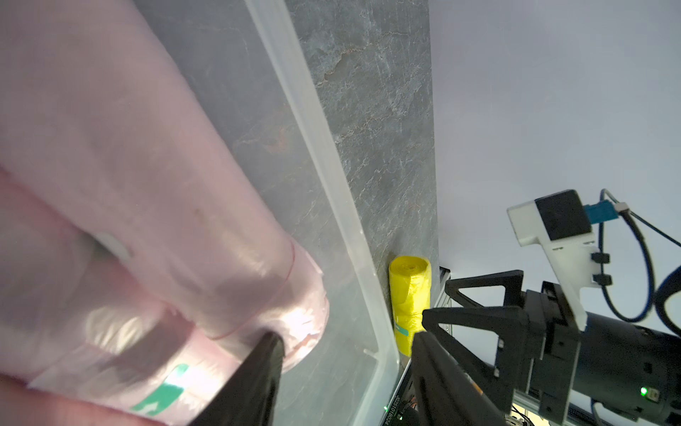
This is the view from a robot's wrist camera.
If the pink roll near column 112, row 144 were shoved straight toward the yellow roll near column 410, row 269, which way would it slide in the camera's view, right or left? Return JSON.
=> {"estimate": "right"}
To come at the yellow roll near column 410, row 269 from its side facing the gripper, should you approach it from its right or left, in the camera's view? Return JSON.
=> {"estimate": "left"}
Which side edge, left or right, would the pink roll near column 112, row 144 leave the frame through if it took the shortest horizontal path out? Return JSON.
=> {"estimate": "left"}
